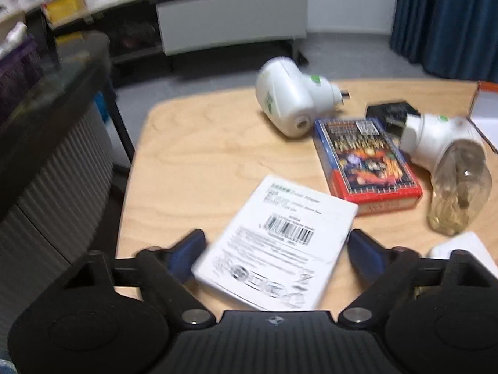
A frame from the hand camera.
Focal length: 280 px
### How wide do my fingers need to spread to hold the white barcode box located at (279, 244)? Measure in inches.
2.3 in

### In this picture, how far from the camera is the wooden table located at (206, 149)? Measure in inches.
9.1 in

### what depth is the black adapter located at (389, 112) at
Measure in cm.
23.9 cm

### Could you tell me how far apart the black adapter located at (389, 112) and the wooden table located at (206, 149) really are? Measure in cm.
17.1 cm

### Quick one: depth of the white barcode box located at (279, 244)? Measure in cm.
13.4 cm

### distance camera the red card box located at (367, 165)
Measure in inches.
7.3 in

